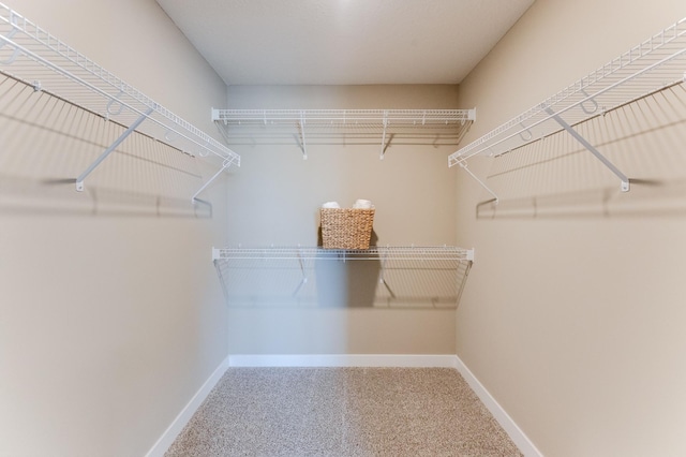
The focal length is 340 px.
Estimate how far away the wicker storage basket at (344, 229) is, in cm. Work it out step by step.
Opposite edges: (320, 227), (373, 227)
Real span ~ 34.1 cm
Apparent span = 373 - 320 = 53 px
Depth = focal length * real span / apparent span = 340 * 34.1 / 53 = 218.8 cm
